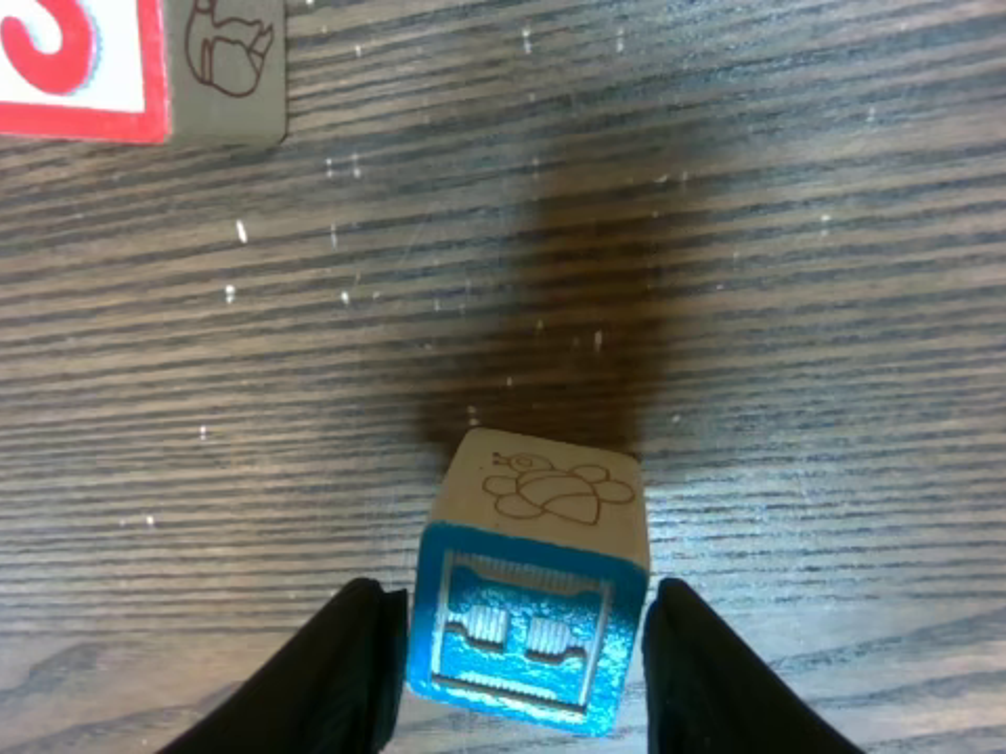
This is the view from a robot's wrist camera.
The bright blue printed cube is approximately 2.8 cm in width.
The overall length of the bright blue printed cube works out to 4.0 cm.
The distance between the lens and the bright blue printed cube is 8.4 cm.
